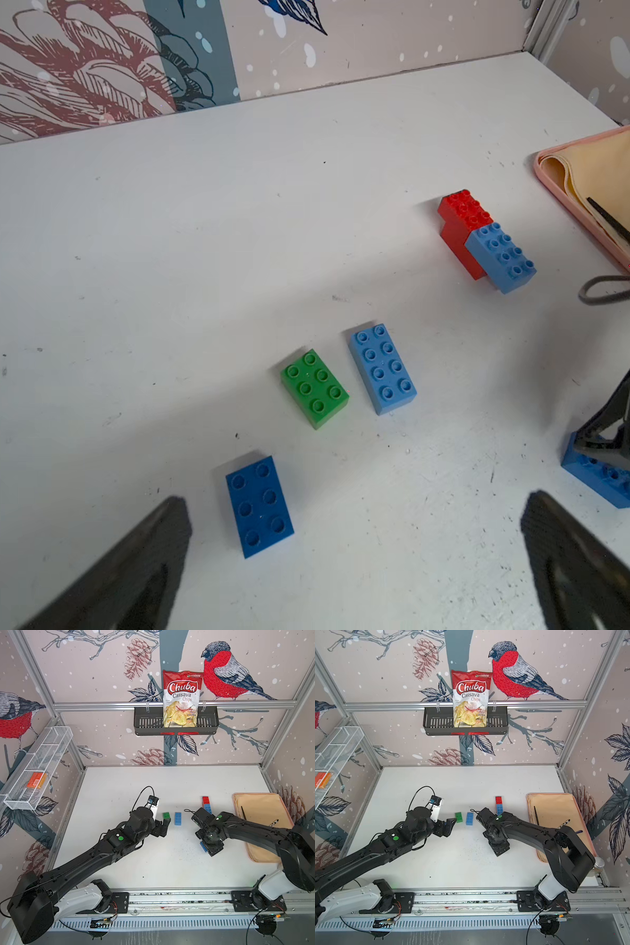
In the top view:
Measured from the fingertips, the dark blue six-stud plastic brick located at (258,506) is 16cm away.
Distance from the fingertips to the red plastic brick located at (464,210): 32cm.
